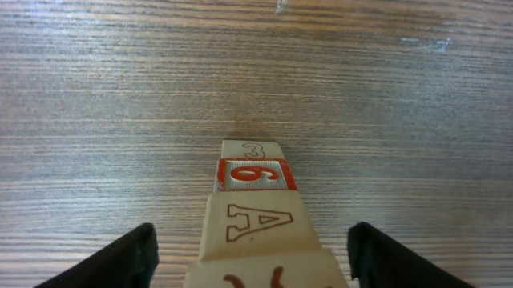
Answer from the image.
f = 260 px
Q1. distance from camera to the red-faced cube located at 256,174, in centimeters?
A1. 9.7

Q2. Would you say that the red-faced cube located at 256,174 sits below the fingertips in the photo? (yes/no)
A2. No.

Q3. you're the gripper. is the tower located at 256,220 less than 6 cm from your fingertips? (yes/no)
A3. Yes.

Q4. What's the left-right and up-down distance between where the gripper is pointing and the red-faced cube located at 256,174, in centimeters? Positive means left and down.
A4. 0.0, -2.0

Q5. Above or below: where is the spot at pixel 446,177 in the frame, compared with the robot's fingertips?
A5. Above.

